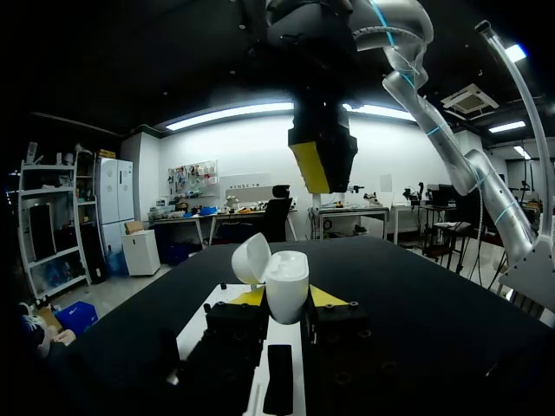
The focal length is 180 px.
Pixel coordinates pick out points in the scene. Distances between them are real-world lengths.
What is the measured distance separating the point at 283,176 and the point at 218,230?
1.393m

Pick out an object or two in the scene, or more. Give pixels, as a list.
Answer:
- earbud case [286, 279]
- lid [251, 258]

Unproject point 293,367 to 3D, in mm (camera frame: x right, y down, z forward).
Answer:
(3, 151, 140)

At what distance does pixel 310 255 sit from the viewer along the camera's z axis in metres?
0.530

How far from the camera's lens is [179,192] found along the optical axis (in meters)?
3.074

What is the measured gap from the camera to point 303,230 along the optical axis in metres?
3.061

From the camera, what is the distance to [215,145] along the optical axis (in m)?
3.008

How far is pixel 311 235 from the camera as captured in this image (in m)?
2.931

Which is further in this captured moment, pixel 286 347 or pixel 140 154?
pixel 140 154

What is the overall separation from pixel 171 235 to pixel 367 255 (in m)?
3.537

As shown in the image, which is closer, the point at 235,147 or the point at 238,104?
the point at 238,104

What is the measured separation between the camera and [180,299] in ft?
0.903

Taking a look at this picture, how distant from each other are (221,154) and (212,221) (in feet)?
4.164

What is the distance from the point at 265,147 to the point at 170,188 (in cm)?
207.9

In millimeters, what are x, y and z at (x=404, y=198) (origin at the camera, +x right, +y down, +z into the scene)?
(2091, -369, 2872)

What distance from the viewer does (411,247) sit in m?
2.740

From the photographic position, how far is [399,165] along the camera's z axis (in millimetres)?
2928

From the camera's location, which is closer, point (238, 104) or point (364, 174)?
point (238, 104)
